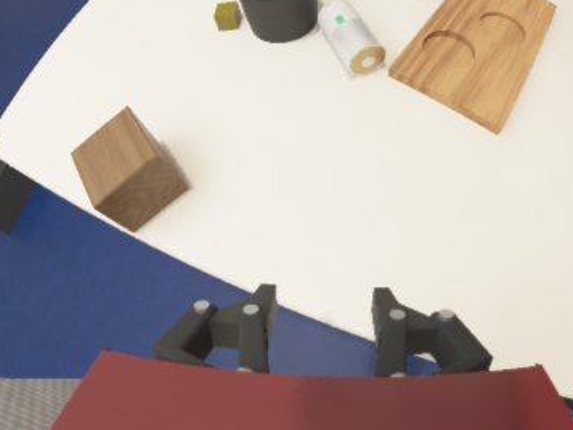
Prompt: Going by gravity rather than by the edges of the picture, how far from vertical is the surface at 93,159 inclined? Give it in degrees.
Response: 90

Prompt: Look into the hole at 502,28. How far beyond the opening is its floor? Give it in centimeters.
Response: 0.5

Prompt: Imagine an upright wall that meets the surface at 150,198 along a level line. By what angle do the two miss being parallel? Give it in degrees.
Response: 0

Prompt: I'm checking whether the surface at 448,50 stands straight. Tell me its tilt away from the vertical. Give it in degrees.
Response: 90

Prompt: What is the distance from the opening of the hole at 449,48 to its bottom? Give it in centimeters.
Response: 0.8

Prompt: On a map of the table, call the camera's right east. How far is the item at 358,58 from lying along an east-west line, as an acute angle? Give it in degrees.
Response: 69

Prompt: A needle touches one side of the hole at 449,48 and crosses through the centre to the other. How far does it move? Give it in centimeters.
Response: 4.5

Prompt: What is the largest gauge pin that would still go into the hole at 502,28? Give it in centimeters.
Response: 4.5

